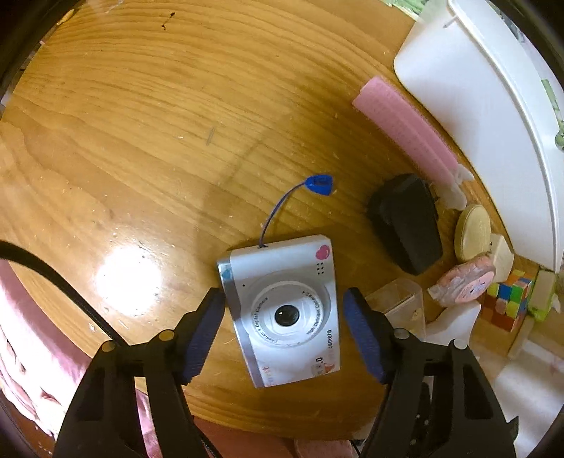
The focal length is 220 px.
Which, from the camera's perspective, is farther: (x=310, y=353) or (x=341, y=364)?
(x=341, y=364)

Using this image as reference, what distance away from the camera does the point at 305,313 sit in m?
0.101

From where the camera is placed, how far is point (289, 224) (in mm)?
119

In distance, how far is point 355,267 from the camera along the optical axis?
128mm

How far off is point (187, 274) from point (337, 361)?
0.104 m

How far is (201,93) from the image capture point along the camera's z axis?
0.101m

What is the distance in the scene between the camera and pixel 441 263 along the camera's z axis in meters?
0.139

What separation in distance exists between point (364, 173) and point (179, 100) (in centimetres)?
12.0

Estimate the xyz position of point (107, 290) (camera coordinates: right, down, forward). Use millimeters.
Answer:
(-120, 38, 108)

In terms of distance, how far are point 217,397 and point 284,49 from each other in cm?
25.8

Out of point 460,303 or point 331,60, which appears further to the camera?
point 460,303

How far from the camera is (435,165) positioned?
0.348ft

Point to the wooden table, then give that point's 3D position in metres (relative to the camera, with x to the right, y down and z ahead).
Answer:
(141, 141), at (-0.084, -0.056, 0.099)

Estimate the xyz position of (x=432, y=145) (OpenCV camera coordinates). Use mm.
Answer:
(92, -55, 101)

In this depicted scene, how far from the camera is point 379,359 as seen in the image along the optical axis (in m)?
0.063

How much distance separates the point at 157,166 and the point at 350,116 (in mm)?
118

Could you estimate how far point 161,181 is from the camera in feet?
0.346
